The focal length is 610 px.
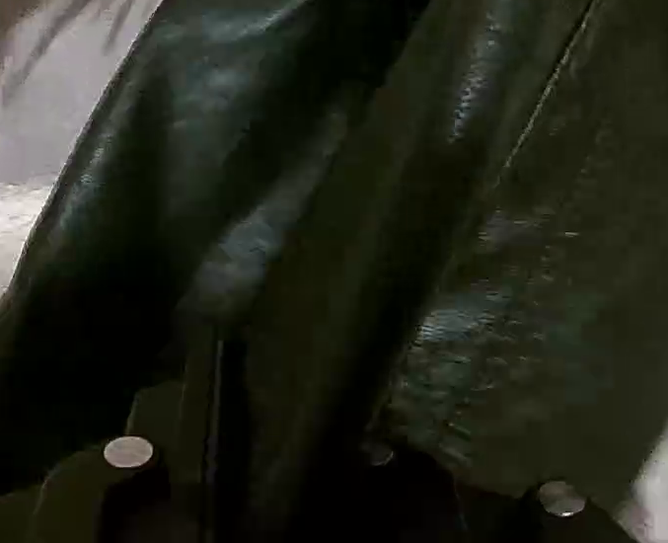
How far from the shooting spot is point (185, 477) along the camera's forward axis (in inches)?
3.47

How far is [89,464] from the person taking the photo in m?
0.083

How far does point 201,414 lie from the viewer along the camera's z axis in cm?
9.9

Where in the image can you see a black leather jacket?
(482,95)

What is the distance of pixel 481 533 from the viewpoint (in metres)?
0.083

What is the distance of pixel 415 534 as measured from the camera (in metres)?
0.075
